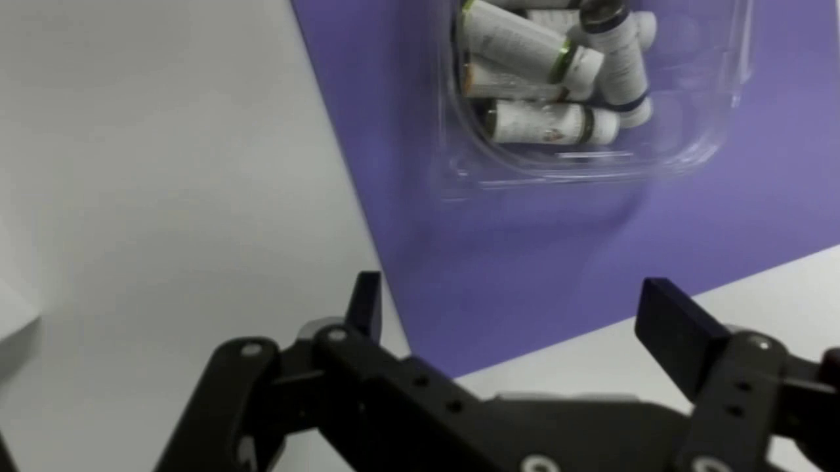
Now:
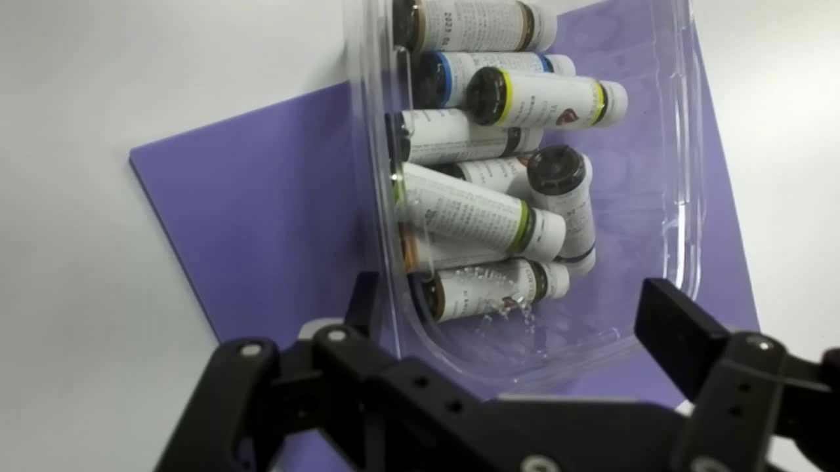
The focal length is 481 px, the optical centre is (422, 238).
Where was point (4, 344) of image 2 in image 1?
[210, 106]
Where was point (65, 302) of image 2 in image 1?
[243, 85]
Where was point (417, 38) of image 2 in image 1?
out of view
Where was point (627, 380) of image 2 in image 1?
[676, 243]
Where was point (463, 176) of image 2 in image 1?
[526, 17]
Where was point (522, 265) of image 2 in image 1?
[570, 103]
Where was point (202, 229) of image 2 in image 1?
[328, 47]
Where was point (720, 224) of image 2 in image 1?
[819, 111]
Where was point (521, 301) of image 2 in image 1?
[566, 135]
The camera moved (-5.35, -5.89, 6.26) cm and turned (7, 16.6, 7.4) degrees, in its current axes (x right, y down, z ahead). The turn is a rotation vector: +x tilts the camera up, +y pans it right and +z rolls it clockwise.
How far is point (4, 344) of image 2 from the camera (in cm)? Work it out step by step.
Match in image 1: (210, 106)
Lens distortion: small
Corrected for the turn = (210, 106) rotated by (-7, -16.6, -7.4) degrees = (6, 191)
Disparity in y = 191 - 344 = -153 px
Pixels from centre = 191 - 238 = -47 px
Depth = (focal length * move down - pixels from centre * move ahead) / disparity = (481 * (-5.89) - (-47) * 6.26) / (-153) = (-2833.09 - (-294.22)) / (-153) = -2538.87 / (-153) = 16.6 cm
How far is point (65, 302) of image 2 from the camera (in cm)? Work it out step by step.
Match in image 1: (243, 85)
Lens distortion: small
Corrected for the turn = (243, 85) rotated by (-7, -16.6, -7.4) degrees = (50, 164)
Disparity in y = 164 - 302 = -138 px
Pixels from centre = 164 - 238 = -74 px
Depth = (focal length * move down - pixels from centre * move ahead) / disparity = (481 * (-5.89) - (-74) * 6.26) / (-138) = (-2833.09 - (-463.24)) / (-138) = -2369.85 / (-138) = 17.2 cm
